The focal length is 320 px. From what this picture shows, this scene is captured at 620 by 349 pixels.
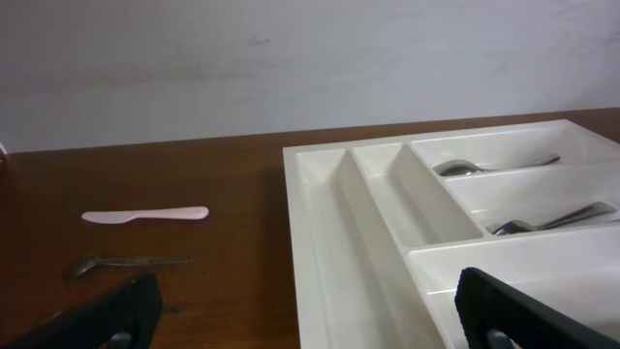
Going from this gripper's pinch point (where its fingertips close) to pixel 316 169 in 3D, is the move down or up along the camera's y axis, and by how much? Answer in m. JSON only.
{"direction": "up", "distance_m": 0.042}

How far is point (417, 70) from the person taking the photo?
57.0 centimetres

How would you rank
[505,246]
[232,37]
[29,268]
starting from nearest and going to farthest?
[505,246] → [29,268] → [232,37]

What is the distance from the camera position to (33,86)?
539mm

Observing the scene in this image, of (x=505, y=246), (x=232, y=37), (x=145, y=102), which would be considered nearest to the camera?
(x=505, y=246)

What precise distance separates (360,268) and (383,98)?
372 millimetres

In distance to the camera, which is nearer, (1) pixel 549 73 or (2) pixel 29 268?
(2) pixel 29 268

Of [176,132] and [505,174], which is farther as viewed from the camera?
[176,132]

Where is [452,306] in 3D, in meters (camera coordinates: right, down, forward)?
(0.123, 0.113, 0.269)

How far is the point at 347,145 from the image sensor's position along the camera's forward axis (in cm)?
44.3

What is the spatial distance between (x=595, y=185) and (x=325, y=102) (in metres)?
0.410

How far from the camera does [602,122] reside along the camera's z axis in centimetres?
56.8

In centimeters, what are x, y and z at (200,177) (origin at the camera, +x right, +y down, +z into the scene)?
(-16.9, 0.4, 48.1)

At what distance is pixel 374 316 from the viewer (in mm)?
271

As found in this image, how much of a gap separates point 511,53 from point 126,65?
0.683 m

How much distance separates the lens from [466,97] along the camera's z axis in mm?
600

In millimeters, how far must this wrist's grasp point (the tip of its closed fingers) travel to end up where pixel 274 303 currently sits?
209

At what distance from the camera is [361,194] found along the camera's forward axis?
1.249 ft

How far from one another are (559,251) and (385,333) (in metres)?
0.173

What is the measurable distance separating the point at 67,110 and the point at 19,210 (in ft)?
0.704

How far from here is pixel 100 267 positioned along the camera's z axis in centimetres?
33.4

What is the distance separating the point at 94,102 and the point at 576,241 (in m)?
0.710

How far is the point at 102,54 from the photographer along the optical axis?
0.522 metres

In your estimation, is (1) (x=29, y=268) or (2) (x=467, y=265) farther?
(1) (x=29, y=268)

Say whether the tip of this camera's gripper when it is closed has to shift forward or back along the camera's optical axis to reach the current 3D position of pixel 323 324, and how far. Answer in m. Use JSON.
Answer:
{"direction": "forward", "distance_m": 0.118}

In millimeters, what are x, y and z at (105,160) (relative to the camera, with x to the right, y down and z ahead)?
(-363, -26, 552)

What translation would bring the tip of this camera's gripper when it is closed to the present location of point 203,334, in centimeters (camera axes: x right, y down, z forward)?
(-8.8, 10.0, 16.7)
